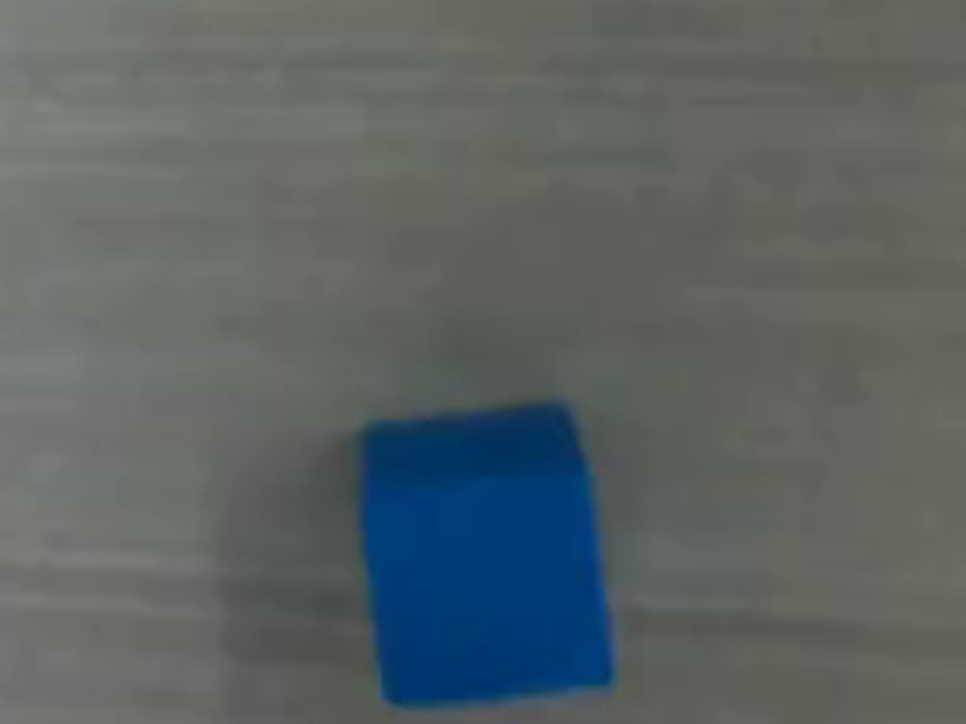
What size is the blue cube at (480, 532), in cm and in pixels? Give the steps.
Physical size: about 3.3 cm
Edge pixels: (465, 416), (502, 701)
Size in the image = sqrt((502 - 465)^2 + (701 - 416)^2) = 287 px
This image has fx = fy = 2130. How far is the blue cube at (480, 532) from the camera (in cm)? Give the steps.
Distance from the camera = focal length * physical size / size in the image = 2130 * 3.3 / 287 = 24.5 cm
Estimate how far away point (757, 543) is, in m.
0.255
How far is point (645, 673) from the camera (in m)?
0.258
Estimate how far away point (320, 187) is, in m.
0.253
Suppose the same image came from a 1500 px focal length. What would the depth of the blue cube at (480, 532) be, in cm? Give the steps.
Distance from the camera = focal length * physical size / size in the image = 1500 * 3.3 / 287 = 17.2 cm
